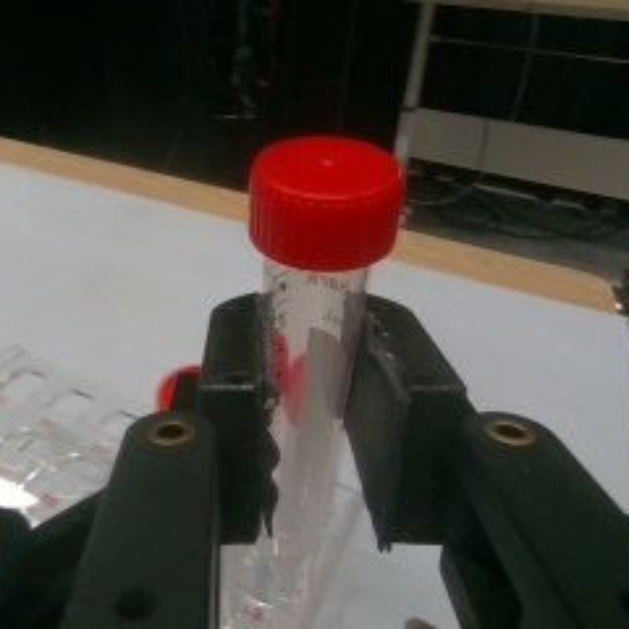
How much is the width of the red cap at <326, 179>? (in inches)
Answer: 0.7
